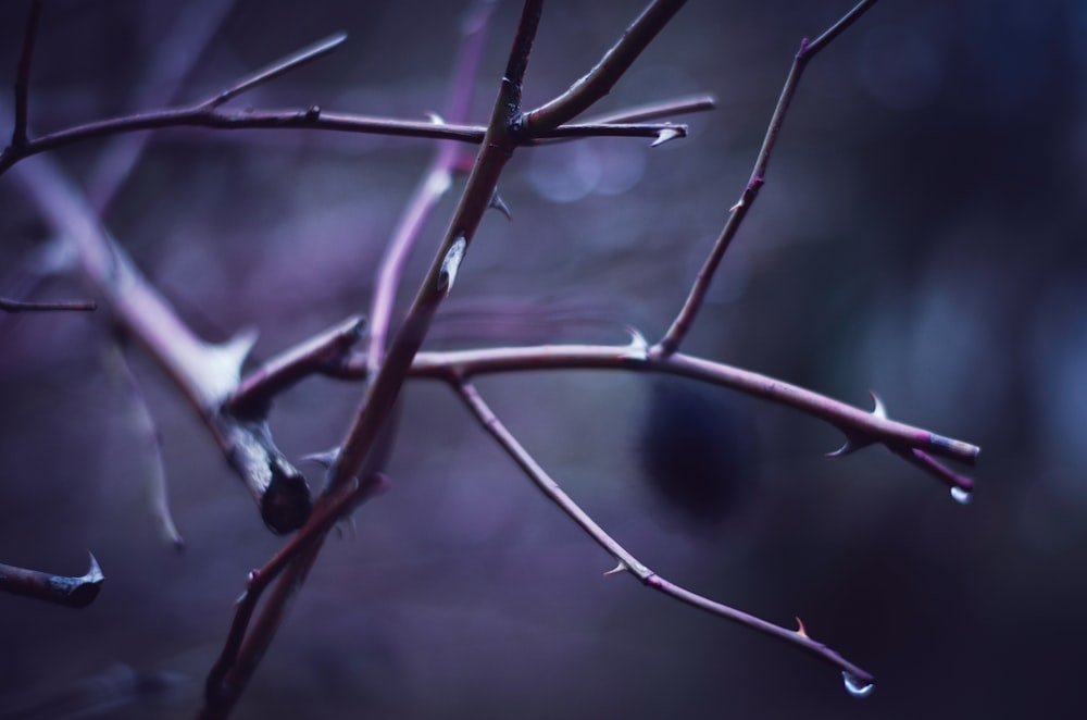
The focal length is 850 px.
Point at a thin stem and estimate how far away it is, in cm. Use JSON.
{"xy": [695, 371], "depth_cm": 14.0}
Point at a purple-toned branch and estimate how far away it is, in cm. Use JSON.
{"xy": [625, 556], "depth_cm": 12.9}
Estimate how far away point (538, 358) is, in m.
0.148
